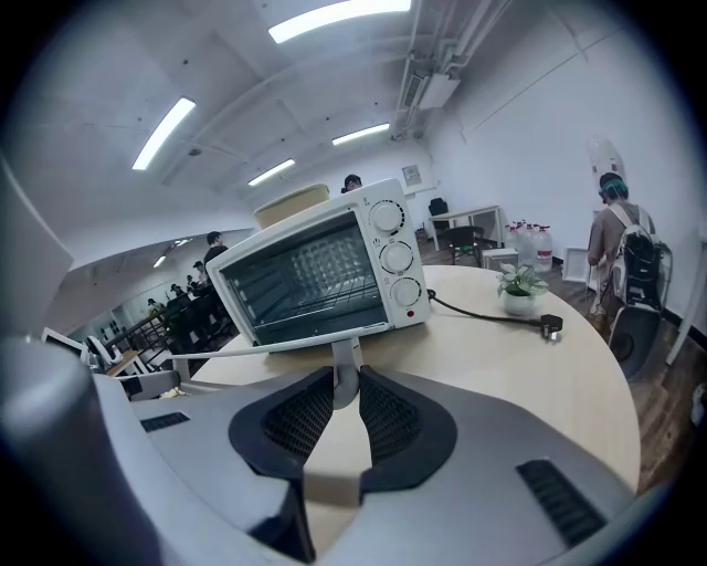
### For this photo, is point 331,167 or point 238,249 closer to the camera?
Point 238,249

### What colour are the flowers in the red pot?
The pot is white, with a leafy green plant

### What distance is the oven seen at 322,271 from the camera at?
Approx. 0.54 m

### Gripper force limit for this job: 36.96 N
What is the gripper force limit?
The gripper force limit is 36.96 N.

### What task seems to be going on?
Gripping the toaster oven's door handle

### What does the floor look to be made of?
The floor looks like it is made of wood planks.

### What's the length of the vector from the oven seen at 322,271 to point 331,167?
Approx. 4.48 m

